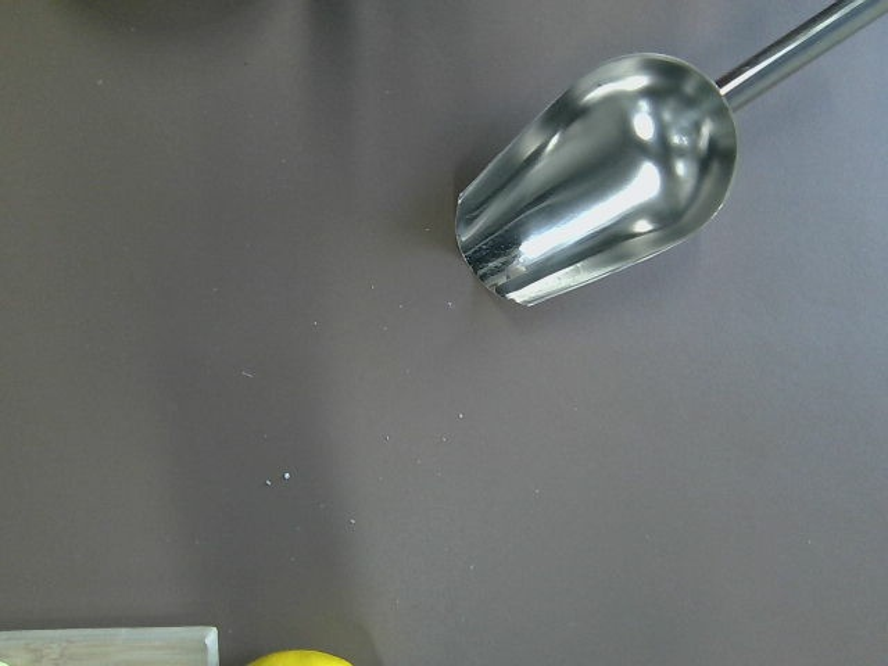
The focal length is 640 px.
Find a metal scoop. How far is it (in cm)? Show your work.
Pixel: (620, 169)
Edge pixels: (612, 61), (727, 188)
Span in the image = √((727 − 612)² + (188 − 61)²) = 171 px
Physical span ≈ 8.7 cm
Distance from the camera = focal length × physical span ÷ span in the image = 640 × 8.7 ÷ 171 = 32.6 cm
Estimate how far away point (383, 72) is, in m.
0.351
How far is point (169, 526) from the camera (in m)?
0.356
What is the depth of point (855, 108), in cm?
36.5
